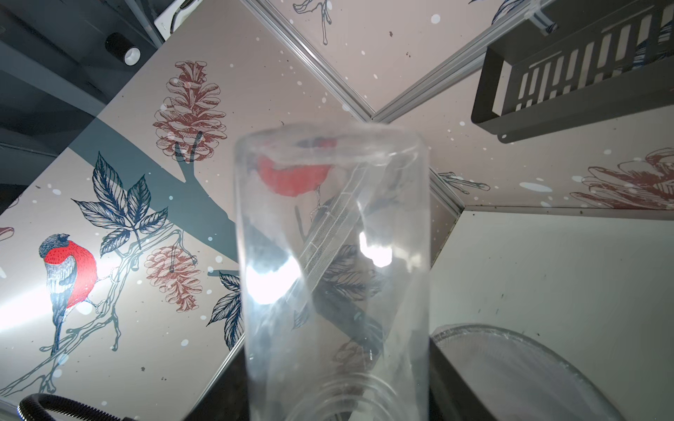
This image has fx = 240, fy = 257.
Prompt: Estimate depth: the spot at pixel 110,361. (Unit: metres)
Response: approx. 0.56 metres

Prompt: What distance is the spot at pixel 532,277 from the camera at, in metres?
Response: approx. 0.51 metres

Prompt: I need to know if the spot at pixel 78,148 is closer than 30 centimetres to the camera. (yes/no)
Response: no

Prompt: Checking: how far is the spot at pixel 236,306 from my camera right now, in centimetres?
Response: approx. 65 centimetres

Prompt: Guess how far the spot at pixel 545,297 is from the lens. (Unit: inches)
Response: approx. 19 inches

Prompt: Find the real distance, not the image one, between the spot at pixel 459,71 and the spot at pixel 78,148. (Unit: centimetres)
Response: approx. 83 centimetres

